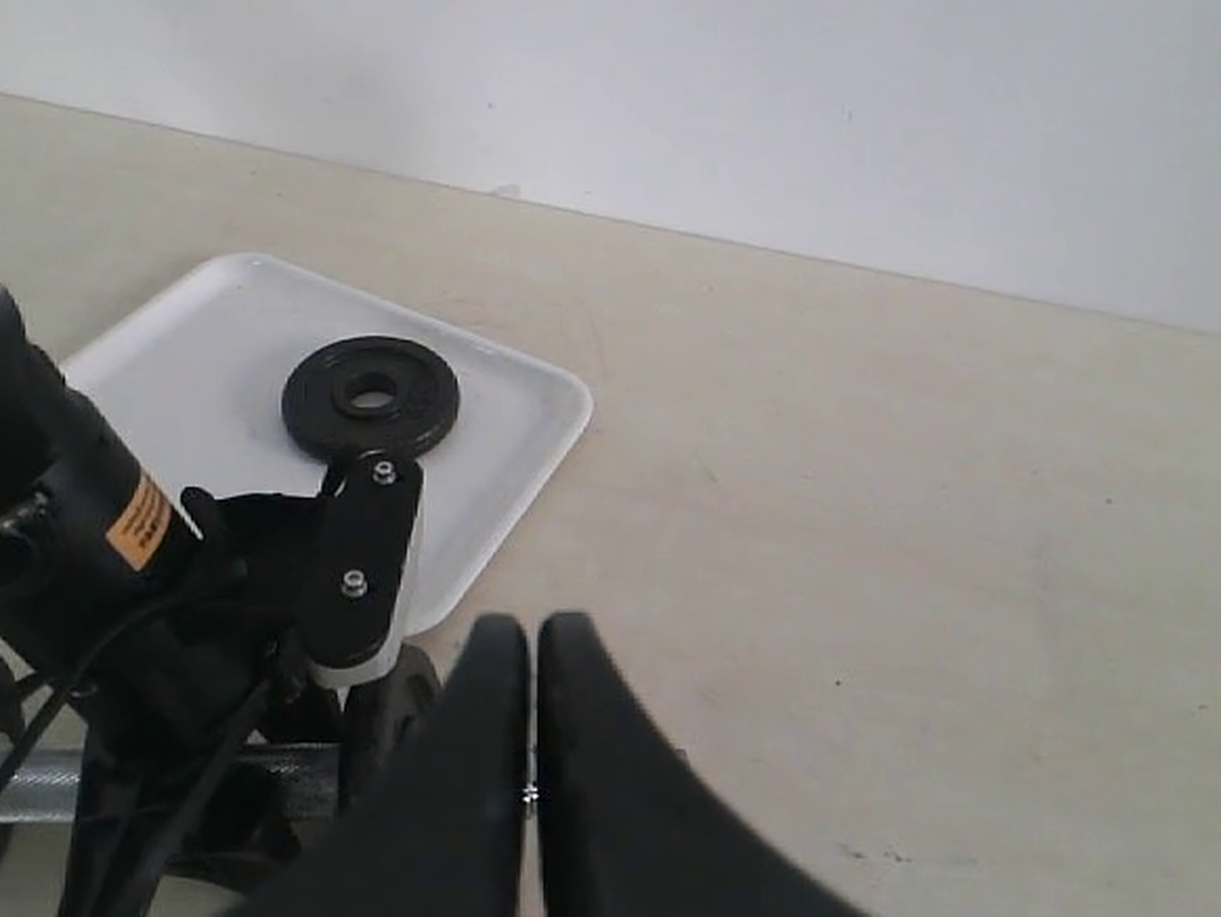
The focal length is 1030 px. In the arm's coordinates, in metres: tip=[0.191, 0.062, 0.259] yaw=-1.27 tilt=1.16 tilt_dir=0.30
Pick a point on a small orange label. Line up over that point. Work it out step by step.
Small orange label: pixel (137, 534)
Where the gripper would land: below the image
Error right in the image ≈ -0.103 m
Error up in the image ≈ 0.109 m
Image right, in the arm's axes = (cos(yaw), sin(yaw)) = (cos(-1.27), sin(-1.27)) = (0.296, -0.955)
Image up, in the arm's axes = (-sin(yaw), cos(yaw)) = (0.955, 0.296)
Move = error right × image right + error up × image up = -0.103 × (0.296, -0.955) + 0.109 × (0.955, 0.296) = (0.074, 0.131) m
Goal = tip + move = (0.191, 0.062) + (0.074, 0.131) = (0.265, 0.193) m
Distance to move = √(0.074² + 0.131²) = 0.150 m
Lined up before the move (within 0.02 m)? 0.150 ≥ 0.02, so no
